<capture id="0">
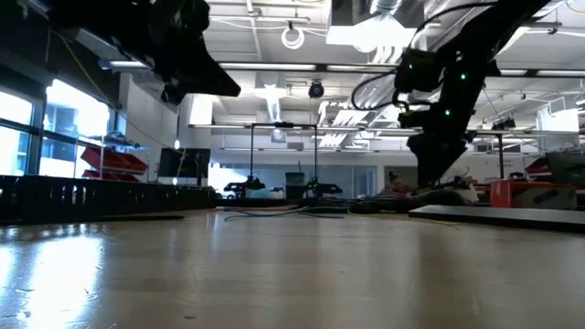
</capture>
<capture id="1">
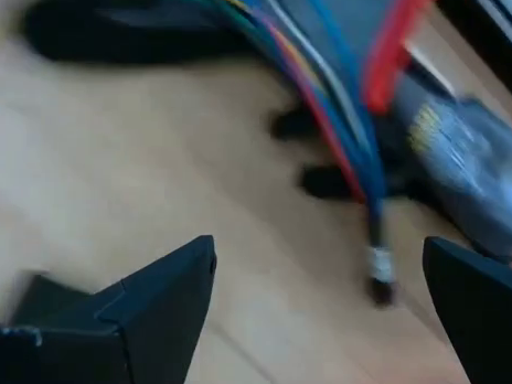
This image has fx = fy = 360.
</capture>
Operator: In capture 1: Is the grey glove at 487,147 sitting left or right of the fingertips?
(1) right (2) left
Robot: 1
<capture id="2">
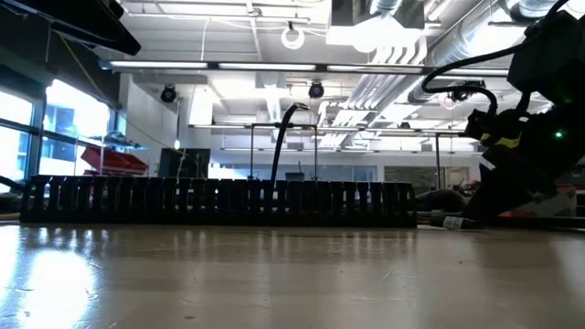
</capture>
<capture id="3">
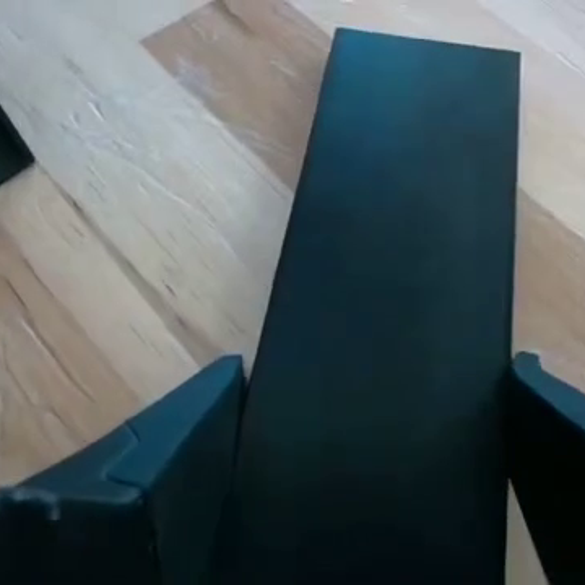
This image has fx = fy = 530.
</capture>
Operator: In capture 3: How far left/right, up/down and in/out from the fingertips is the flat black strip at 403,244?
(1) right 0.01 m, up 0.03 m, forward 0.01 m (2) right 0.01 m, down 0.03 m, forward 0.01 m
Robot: 1
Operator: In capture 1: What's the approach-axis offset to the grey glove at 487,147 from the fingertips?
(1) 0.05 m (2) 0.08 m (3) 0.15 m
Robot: 2
